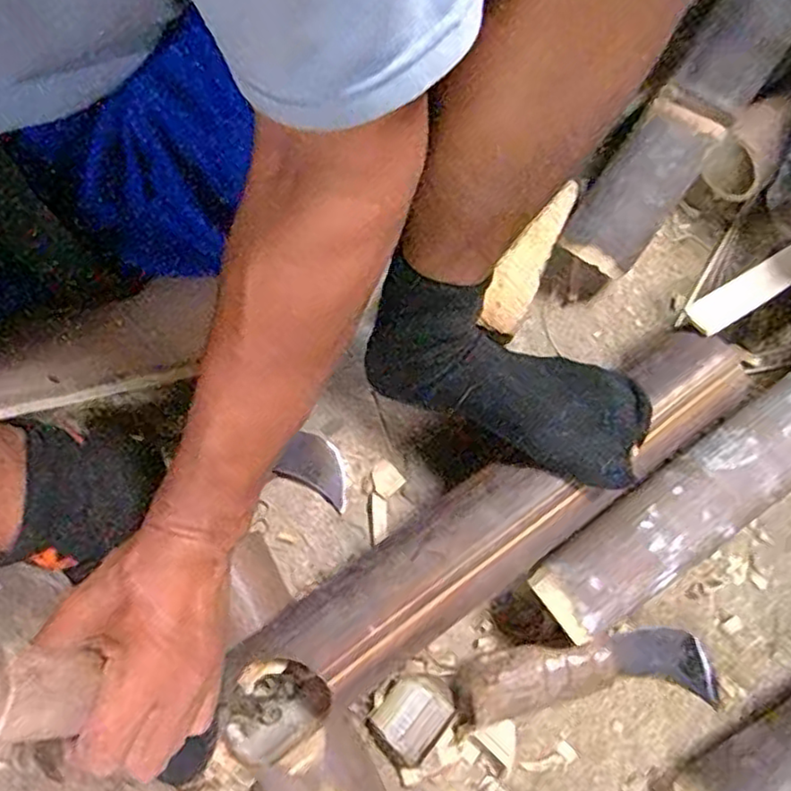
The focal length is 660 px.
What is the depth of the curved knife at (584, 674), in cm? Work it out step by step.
Edge pixels: (451, 687), (712, 666)
Physical size across the view ~ 20.4 cm
Size in the image = sqrt((712 - 451)**2 + (687 - 666)**2) = 262 px
Depth = focal length * physical size / size in the image = 660 * 20.4 / 262 = 51.4 cm
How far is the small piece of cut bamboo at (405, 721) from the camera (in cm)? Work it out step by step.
Edge pixels: (445, 682), (386, 755)
Physical size across the view ~ 7.4 cm
Size in the image = sqrt((445 - 386)**2 + (755 - 682)**2) = 94 px
Depth = focal length * physical size / size in the image = 660 * 7.4 / 94 = 52.0 cm
